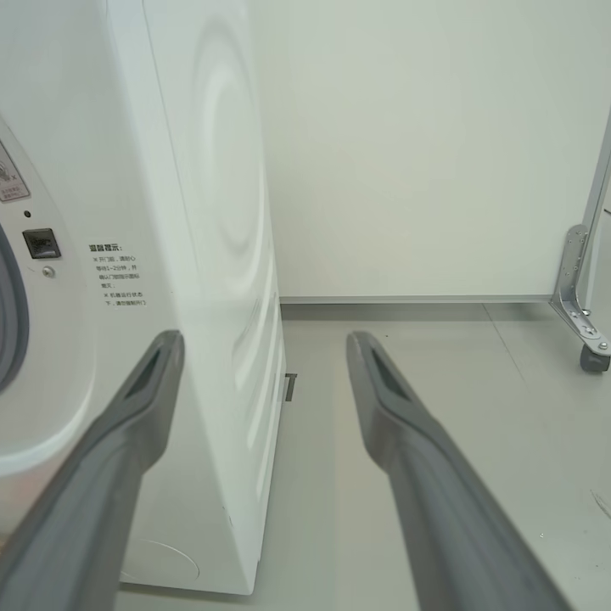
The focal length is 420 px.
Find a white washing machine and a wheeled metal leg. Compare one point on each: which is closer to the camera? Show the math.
White washing machine: pixel (20, 137), depth ≈ 23.8 cm
Wheeled metal leg: pixel (597, 350), depth ≈ 74.1 cm
Depths: 23.8 < 74.1
Closer: white washing machine
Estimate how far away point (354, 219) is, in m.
0.855
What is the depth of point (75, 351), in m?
0.341
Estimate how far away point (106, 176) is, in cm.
24.3
